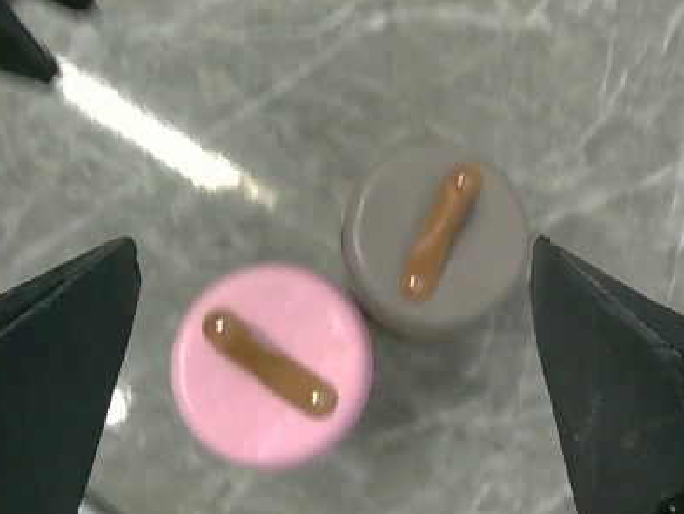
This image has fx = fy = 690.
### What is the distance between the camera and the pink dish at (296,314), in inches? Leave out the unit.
14.6

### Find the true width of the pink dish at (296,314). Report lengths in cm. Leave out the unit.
10.6

